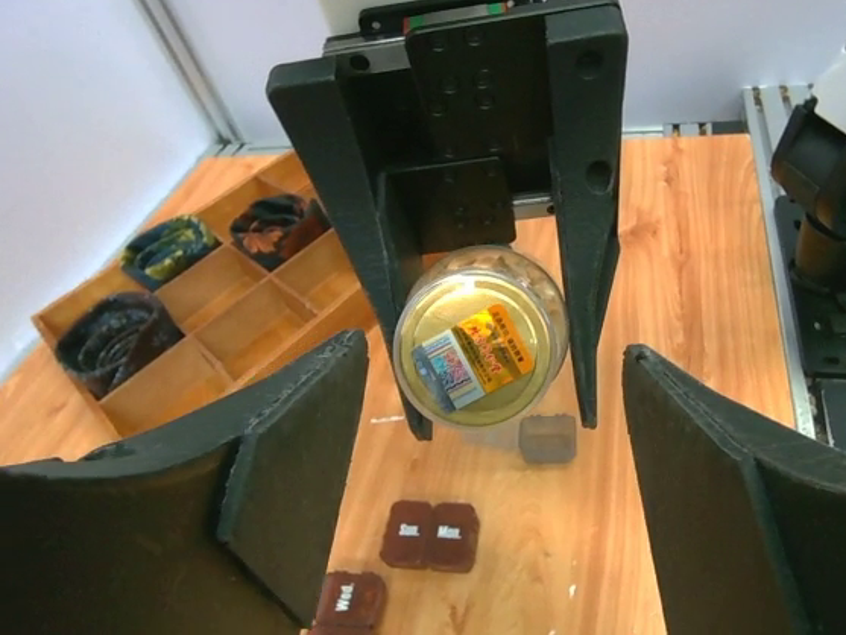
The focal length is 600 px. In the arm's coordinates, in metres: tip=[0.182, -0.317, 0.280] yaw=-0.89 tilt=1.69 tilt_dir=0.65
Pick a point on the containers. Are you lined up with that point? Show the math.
Containers: pixel (429, 532)
Where the gripper would land, going straight down: (492, 349)
Gap right in the image ≈ -0.095 m
Gap up in the image ≈ 0.064 m, after correcting for the viewing angle (in raw pixels, the point is below the landing spot)
Image right, in the arm's axes = (cos(yaw), sin(yaw)) = (cos(-0.89), sin(-0.89)) = (0.629, -0.777)
Image up, in the arm's axes = (-sin(yaw), cos(yaw)) = (0.777, 0.629)
Move = gap right × image right + gap up × image up = -0.095 × (0.629, -0.777) + 0.064 × (0.777, 0.629) = (-0.010, 0.114) m
Target = tip + move = (0.182, -0.317) + (-0.010, 0.114) = (0.172, -0.203) m
Distance to move = √((-0.010)² + 0.114²) = 0.114 m
Lined up (within 0.02 m)? 0.114 ≥ 0.02, so no
